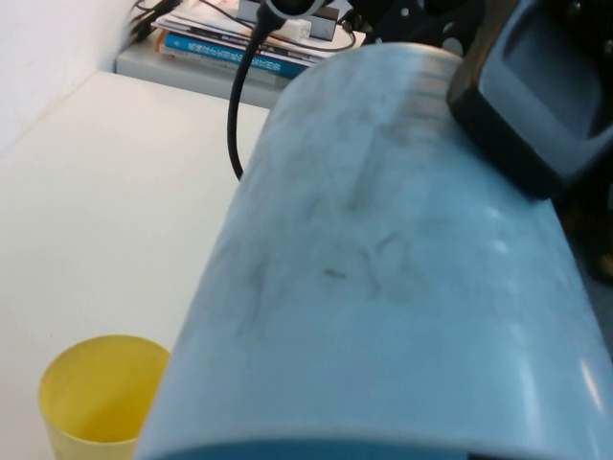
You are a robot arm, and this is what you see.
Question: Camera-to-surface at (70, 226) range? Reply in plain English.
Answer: The camera is separated from the surface at (70, 226) by 64.3 cm.

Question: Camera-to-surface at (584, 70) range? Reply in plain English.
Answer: The camera is separated from the surface at (584, 70) by 13.7 cm.

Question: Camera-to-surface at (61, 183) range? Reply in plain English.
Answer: The camera is separated from the surface at (61, 183) by 71.6 cm.

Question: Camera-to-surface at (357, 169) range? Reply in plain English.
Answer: The camera is separated from the surface at (357, 169) by 10.7 cm.

